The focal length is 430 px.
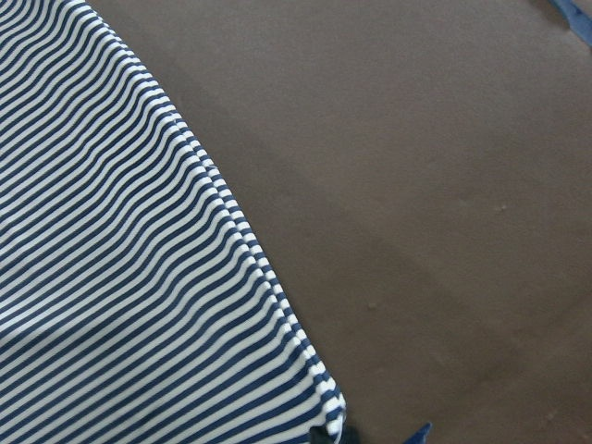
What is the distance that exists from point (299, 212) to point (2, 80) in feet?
0.603

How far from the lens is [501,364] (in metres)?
0.189

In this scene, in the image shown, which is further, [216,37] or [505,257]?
[216,37]

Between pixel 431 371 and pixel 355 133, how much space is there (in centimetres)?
11.8

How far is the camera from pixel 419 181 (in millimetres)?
206

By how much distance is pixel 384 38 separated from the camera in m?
0.219

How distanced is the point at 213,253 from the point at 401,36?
144 mm

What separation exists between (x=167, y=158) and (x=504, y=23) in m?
0.179

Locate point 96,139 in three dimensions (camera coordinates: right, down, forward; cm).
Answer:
(-10.4, -4.2, 22.3)

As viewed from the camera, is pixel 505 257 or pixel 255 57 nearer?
pixel 505 257

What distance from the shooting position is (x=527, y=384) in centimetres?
18.6

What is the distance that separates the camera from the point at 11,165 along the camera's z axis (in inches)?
9.08

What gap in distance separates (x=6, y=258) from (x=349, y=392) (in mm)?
187

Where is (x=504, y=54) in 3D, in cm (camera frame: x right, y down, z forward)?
(10.1, -8.1, 20.9)

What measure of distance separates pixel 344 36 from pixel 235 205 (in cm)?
10.7

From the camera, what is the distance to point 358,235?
0.206 m

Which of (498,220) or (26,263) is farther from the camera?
(26,263)

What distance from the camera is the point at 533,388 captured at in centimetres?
18.5

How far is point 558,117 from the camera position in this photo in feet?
0.658

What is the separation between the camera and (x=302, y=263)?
208 millimetres

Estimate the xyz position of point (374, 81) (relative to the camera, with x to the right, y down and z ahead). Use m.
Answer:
(0.039, -0.070, 0.216)
